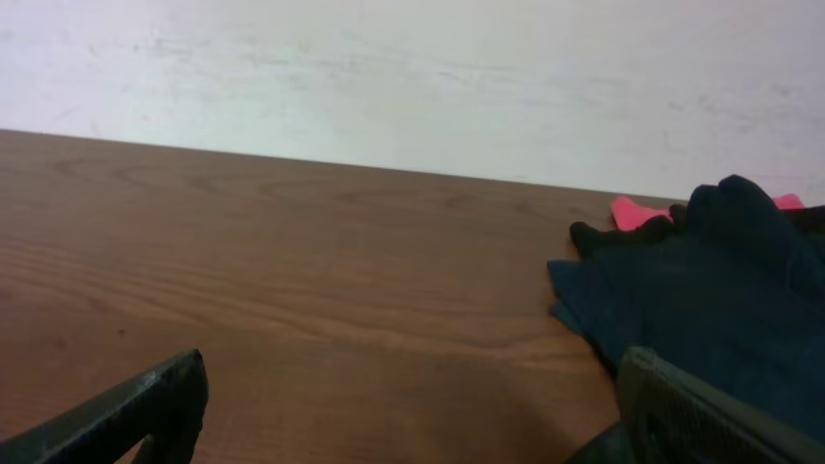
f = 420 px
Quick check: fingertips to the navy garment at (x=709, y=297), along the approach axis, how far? Roughly 8.6 in
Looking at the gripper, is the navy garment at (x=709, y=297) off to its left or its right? Right
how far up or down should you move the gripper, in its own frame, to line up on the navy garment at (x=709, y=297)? Down 4.8 in
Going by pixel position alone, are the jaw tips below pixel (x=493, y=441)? No
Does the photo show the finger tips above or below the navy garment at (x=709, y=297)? Below
